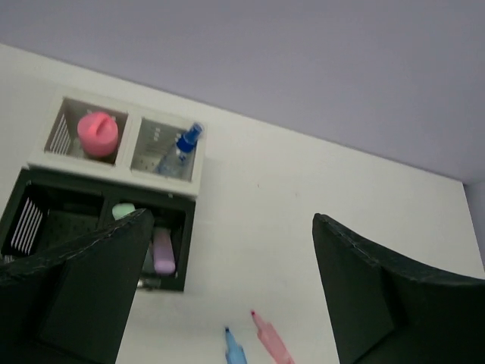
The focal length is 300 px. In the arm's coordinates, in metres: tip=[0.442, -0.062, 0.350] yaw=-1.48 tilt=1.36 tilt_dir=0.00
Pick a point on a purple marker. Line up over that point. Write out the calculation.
Purple marker: pixel (164, 261)
Going straight down, the gripper lands at: (164, 277)
Offset right in the picture ≈ -0.002 m
Offset up in the picture ≈ 0.018 m
Picture right, in the arm's axes = (cos(yaw), sin(yaw)) = (cos(-1.48), sin(-1.48)) = (0.091, -0.996)
Picture up, in the arm's axes = (-sin(yaw), cos(yaw)) = (0.996, 0.091)
Move = offset right × picture right + offset up × picture up = -0.002 × (0.091, -0.996) + 0.018 × (0.996, 0.091) = (0.018, 0.004) m
Goal = tip + move = (0.442, -0.062) + (0.018, 0.004) = (0.460, -0.058) m
Length of the move = √(0.018² + 0.004²) = 0.018 m
Already lined up (within 0.02 m)? 0.018 < 0.02, so yes
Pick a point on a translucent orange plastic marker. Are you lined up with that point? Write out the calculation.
Translucent orange plastic marker: pixel (268, 335)
Going straight down, the gripper lands at: (164, 277)
Offset right in the picture ≈ 0.186 m
Offset up in the picture ≈ -0.057 m
Picture right, in the arm's axes = (cos(yaw), sin(yaw)) = (cos(-1.48), sin(-1.48)) = (0.091, -0.996)
Picture up, in the arm's axes = (-sin(yaw), cos(yaw)) = (0.996, 0.091)
Move = offset right × picture right + offset up × picture up = 0.186 × (0.091, -0.996) + (-0.057) × (0.996, 0.091) = (-0.040, -0.190) m
Goal = tip + move = (0.442, -0.062) + (-0.040, -0.190) = (0.402, -0.252) m
Length of the move = √((-0.040)² + (-0.190)²) = 0.194 m
Lined up (within 0.02 m)? 0.194 ≥ 0.02, so no
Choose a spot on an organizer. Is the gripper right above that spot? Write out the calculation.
Organizer: pixel (148, 132)
Going straight down, the gripper lands at: (164, 277)
Offset right in the picture ≈ -0.042 m
Offset up in the picture ≈ 0.192 m
Picture right, in the arm's axes = (cos(yaw), sin(yaw)) = (cos(-1.48), sin(-1.48)) = (0.091, -0.996)
Picture up, in the arm's axes = (-sin(yaw), cos(yaw)) = (0.996, 0.091)
Move = offset right × picture right + offset up × picture up = -0.042 × (0.091, -0.996) + 0.192 × (0.996, 0.091) = (0.187, 0.059) m
Goal = tip + move = (0.442, -0.062) + (0.187, 0.059) = (0.629, -0.003) m
Length of the move = √(0.187² + 0.059²) = 0.196 m
Lined up (within 0.02 m)? 0.196 ≥ 0.02, so no
